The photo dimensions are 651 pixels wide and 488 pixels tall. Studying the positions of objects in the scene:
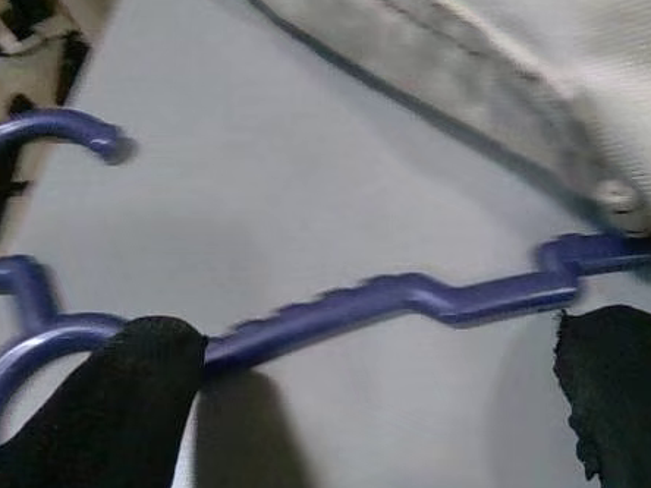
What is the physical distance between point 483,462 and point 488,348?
0.82 inches

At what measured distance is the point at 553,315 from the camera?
0.109 meters

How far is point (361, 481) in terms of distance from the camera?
3.87 inches

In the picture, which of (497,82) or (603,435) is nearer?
(603,435)

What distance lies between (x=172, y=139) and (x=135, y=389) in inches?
3.52

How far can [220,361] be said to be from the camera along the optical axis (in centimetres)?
11.2

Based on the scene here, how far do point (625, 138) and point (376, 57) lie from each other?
0.069 m

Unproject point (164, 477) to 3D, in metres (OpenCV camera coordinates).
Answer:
(-0.021, 0.030, 0.076)

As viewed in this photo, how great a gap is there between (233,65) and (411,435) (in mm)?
110

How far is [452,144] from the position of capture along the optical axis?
13.3 cm

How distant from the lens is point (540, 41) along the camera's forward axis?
96 mm

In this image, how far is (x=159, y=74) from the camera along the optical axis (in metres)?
0.168

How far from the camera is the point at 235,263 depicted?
127mm

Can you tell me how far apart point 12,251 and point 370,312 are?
8.5 centimetres

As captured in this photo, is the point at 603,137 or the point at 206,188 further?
the point at 206,188

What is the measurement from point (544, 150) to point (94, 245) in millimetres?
99

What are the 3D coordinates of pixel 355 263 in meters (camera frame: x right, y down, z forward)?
(0.006, 0.004, 0.122)

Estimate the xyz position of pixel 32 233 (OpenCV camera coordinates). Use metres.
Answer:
(-0.068, -0.002, 0.140)

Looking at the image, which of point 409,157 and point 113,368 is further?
point 409,157

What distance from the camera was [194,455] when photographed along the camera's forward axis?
0.107 meters

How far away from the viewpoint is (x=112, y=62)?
6.88 inches
